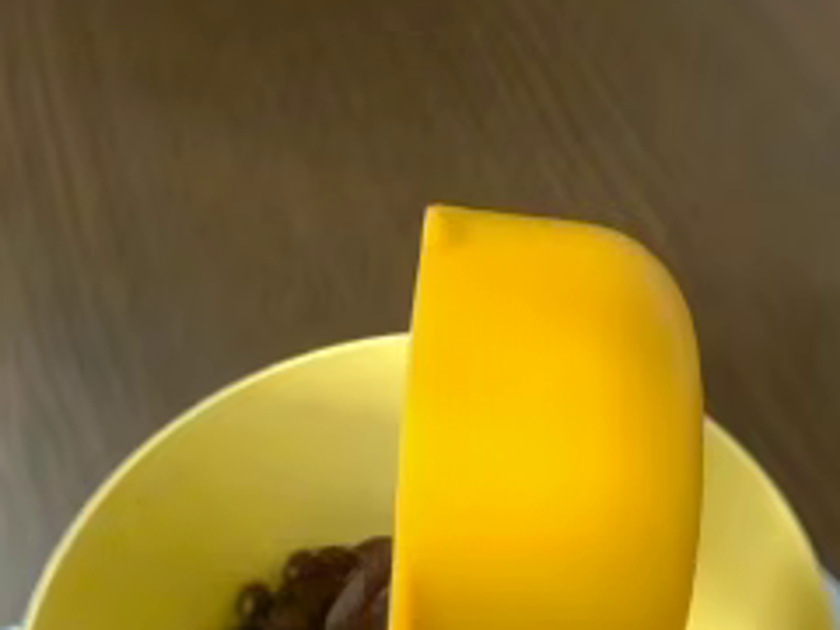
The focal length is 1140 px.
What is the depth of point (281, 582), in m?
0.217
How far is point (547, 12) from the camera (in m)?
0.417
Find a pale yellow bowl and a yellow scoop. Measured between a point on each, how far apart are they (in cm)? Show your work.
Pale yellow bowl: at (260, 477), depth ~ 20.9 cm
Yellow scoop: at (547, 449), depth ~ 10.6 cm
Difference in the image plane ~ 4.1 cm
Depth difference = 20.9 - 10.6 = 10.3 cm
Distance = sqrt(difference in the image plane**2 + depth difference**2) = sqrt(4.1**2 + 10.3**2) = 11.1 cm
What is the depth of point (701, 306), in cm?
31.6
